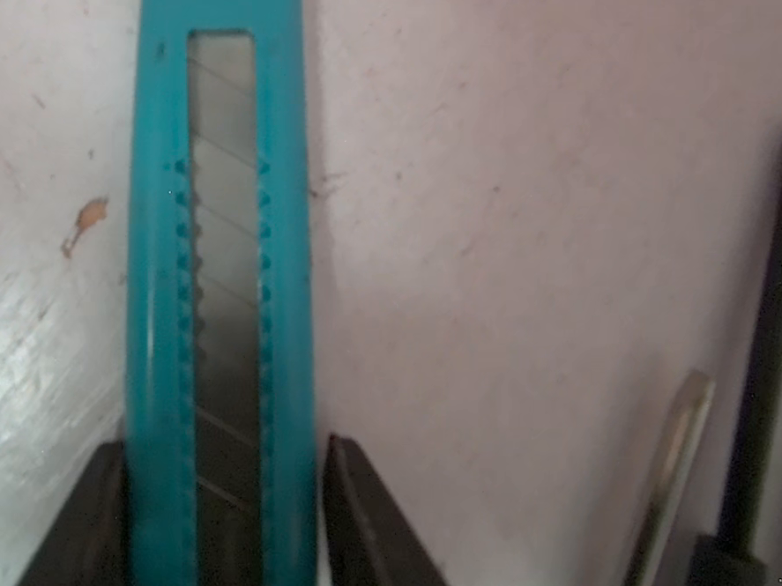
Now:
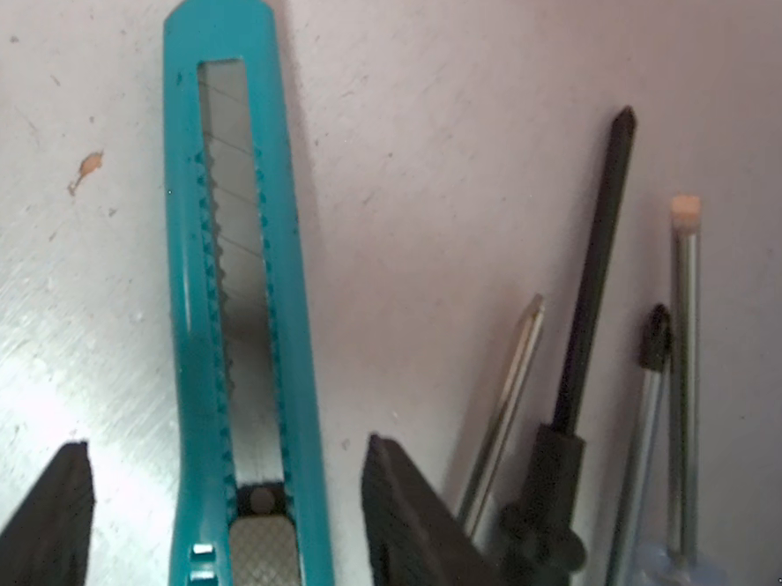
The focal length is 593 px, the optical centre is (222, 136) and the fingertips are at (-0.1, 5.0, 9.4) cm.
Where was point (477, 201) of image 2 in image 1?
[611, 246]
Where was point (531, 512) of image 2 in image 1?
out of view
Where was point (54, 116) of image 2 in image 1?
[38, 151]
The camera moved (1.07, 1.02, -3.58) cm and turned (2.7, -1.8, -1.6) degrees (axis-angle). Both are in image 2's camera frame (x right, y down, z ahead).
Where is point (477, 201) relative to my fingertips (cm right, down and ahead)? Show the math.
Same point in image 1: (611, 246)
Lens distortion: small
Corrected for the turn = (611, 246) rotated by (-2.7, 1.8, 1.6) degrees = (639, 289)
Parallax in x = 639 − 477 = 162 px
Pixels from centre = 639 − 222 = 417 px
Depth = (focal length × move right − pixels from centre × move ahead) ÷ parallax = (593 × 1.07 − 417 × (-3.58)) ÷ 162 = (634.51 − (-1492.86)) ÷ 162 = 2127.37 ÷ 162 = 13.1 cm
Right of the camera = (x − centre x) × depth ÷ focal length = (477 − 222) × 13.1 ÷ 593 = 5.6 cm
Down from the camera = (y − centre y) × depth ÷ focal length = (201 − 136) × 13.1 ÷ 593 = 1.4 cm
Offset = (right, down, depth) − fingertips = (5.6, 1.4, 13.1) − (-0.1, 5.0, 9.4) = (5.7, -3.6, 3.7) cm
Between the fingers? no
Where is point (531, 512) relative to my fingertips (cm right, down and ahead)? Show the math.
Same point in image 1: out of view, so can't triangulate
Depth by eye ≈ 12.0 cm
Right of the camera ≈ 6.3 cm
Down from the camera ≈ 7.2 cm
Offset = (right, down, depth) − fingertips = (6.3, 7.2, 12.0) − (-0.1, 5.0, 9.4) = (6.4, 2.2, 2.6) cm
Between the fingers? no
